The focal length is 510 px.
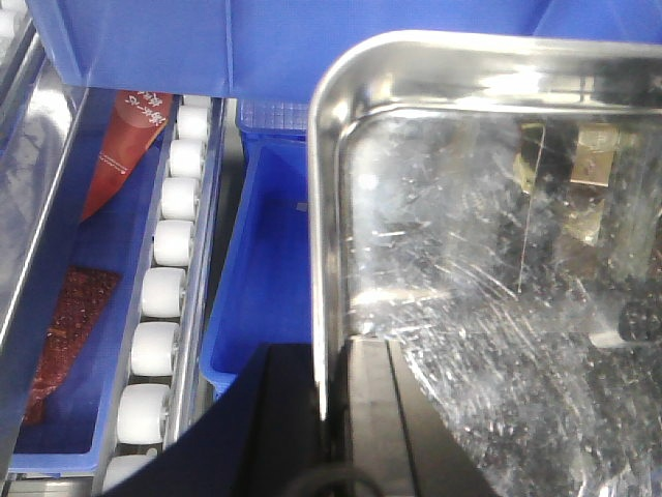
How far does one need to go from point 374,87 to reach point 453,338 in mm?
91

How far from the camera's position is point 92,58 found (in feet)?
1.028

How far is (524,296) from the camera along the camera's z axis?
180mm

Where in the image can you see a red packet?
[124,145]

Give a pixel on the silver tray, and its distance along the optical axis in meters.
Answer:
[465,259], 0.181 meters

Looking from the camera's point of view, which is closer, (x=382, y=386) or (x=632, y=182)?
(x=382, y=386)

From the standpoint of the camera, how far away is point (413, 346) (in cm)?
16.4

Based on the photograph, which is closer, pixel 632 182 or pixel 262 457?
pixel 262 457

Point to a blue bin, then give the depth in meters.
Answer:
(259, 269), 0.852 meters

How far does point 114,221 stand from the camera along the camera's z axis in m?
0.789

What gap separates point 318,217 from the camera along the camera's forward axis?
144 mm

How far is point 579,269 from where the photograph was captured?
190 millimetres

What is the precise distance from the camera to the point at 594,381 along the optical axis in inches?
6.84

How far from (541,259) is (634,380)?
51 millimetres

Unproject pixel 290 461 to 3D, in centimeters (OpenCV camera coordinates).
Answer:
(-0.5, 3.7, 8.2)

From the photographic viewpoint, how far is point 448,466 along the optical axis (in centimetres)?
7.5

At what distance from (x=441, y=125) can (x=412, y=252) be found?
5.1 cm

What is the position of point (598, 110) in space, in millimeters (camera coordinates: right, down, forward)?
(108, -45, 199)

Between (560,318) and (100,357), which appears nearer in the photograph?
(560,318)

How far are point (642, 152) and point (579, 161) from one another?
0.030 metres
